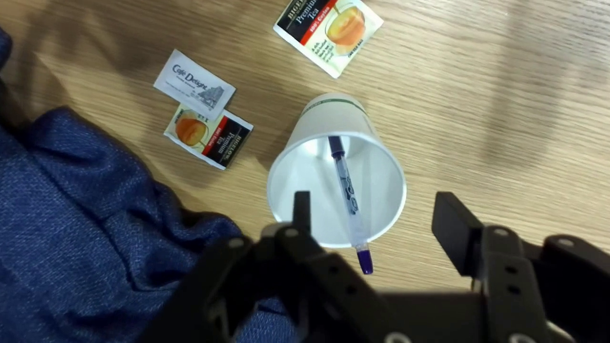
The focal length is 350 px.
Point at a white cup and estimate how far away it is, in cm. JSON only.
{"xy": [333, 116], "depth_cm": 22.3}
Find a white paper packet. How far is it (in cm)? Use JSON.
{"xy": [185, 81], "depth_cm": 28.5}
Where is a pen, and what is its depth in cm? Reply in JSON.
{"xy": [356, 234], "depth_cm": 23.7}
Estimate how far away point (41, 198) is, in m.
0.297
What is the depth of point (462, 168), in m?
0.323
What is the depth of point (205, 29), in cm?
26.9
